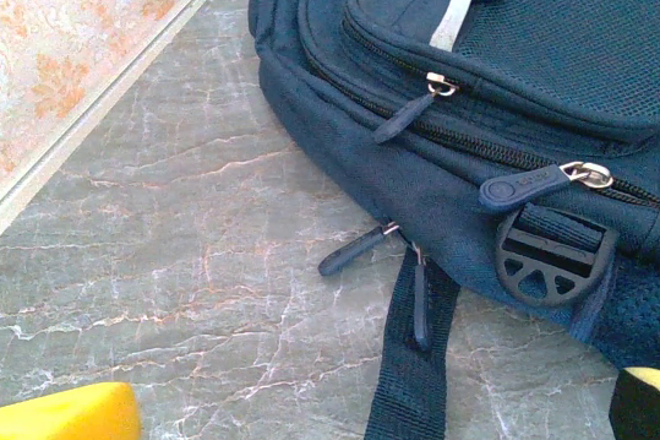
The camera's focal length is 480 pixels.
Operator: Given that the dark strap at (404, 412) won't move, must the black buckle at (555, 260) go left or right to reach it?
Robot: Left
Operator: Relative to the black buckle at (555, 260), is the dark strap at (404, 412) up or down in the image?
Robot: Down
